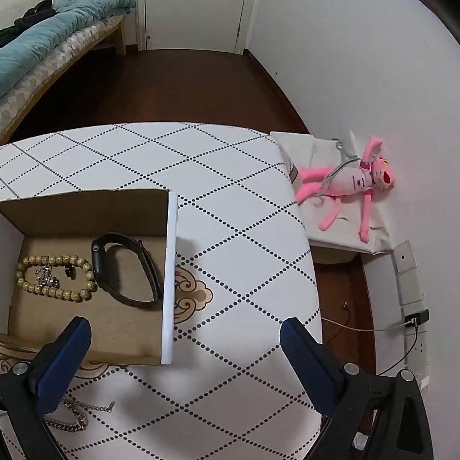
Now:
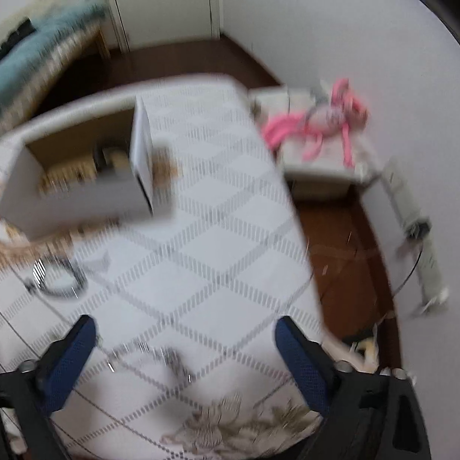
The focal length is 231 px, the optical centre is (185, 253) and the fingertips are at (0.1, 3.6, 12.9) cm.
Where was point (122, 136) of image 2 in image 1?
[140, 233]
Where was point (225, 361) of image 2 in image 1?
out of view
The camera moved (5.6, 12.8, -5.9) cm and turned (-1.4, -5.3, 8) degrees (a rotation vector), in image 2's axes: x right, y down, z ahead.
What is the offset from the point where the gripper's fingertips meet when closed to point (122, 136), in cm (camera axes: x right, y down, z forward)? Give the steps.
Same point in image 1: (140, 233)
Lens distortion: too large to triangulate
Depth ~ 26.0 cm
Right of the camera ~ -8.1 cm
Down from the camera ~ -14.9 cm
From the fingertips = (right, down, depth) - fingertips = (-8.1, -14.9, 26.0) - (0.1, 3.6, 12.9) = (-8.2, -18.5, 13.1) cm
Is that point where the fingertips would close? no
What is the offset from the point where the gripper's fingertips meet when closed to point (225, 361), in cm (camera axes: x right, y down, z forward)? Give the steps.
Same point in image 1: out of view, so can't triangulate
Depth ~ 18.6 cm
Right of the camera ~ 3.6 cm
Down from the camera ~ 9.6 cm
From the fingertips = (right, down, depth) - fingertips = (3.6, 9.6, 18.6) - (0.1, 3.6, 12.9) = (3.5, 6.0, 5.7) cm
Is that point where the fingertips would close? no
